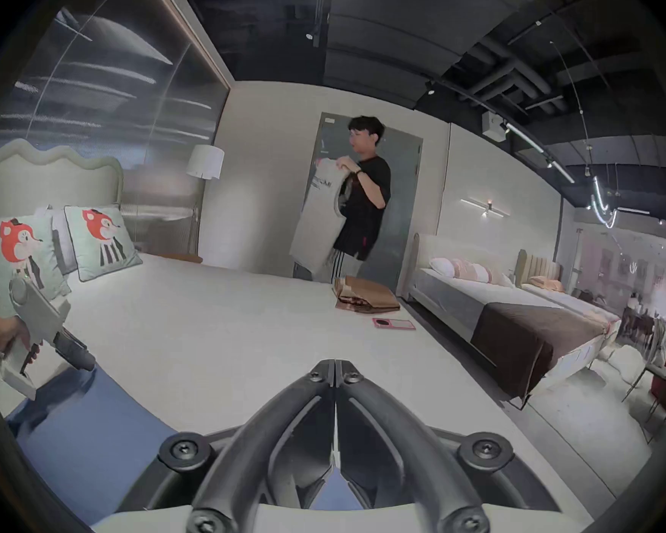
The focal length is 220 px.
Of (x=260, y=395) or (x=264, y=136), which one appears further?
(x=264, y=136)

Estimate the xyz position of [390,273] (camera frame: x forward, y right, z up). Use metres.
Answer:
(2.951, 0.802, -0.103)

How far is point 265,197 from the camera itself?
8.381 ft

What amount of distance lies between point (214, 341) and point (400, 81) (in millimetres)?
3045

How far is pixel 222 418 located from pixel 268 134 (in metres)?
2.972

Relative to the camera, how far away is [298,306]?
2.683 feet

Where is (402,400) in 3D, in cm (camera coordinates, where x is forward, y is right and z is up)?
(39.4, 14.9, -29.0)

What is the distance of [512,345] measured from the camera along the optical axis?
103.7 centimetres

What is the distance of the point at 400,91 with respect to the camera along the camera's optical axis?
213.6cm

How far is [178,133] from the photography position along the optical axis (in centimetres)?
157.8

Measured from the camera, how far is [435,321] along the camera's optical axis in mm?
2171

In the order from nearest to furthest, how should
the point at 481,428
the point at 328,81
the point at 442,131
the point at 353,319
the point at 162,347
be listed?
the point at 481,428
the point at 162,347
the point at 353,319
the point at 328,81
the point at 442,131

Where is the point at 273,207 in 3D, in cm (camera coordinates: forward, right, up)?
(259.2, -75.3, 74.7)

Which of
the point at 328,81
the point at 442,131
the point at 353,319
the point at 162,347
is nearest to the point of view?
the point at 162,347

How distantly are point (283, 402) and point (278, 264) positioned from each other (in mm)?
2761

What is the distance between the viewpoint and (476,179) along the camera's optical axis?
2.736m

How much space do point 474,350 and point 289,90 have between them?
143.63 inches

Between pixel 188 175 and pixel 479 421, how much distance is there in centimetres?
295.1

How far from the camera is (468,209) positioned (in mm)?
2825

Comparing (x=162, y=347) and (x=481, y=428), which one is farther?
(x=162, y=347)

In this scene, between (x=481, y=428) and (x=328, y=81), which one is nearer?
(x=481, y=428)

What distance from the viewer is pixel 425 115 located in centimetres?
248.4

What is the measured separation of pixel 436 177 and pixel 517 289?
6.706 feet
